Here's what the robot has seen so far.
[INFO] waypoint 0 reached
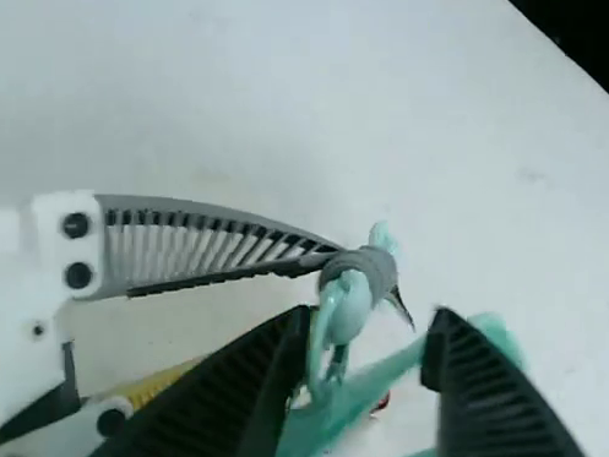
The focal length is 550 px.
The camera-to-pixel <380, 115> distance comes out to 0.39 m.
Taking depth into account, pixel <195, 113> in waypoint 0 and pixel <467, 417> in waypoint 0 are 0.32 m apart.
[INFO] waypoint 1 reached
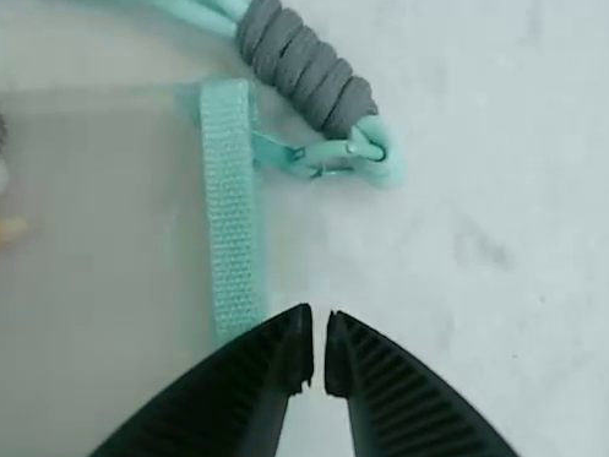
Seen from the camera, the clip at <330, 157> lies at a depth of 0.15 m.
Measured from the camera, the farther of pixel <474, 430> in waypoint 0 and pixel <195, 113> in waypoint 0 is pixel <195, 113> in waypoint 0.
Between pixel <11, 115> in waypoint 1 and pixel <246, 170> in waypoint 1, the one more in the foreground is pixel <246, 170> in waypoint 1.
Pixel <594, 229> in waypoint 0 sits 0.38 m from the camera.
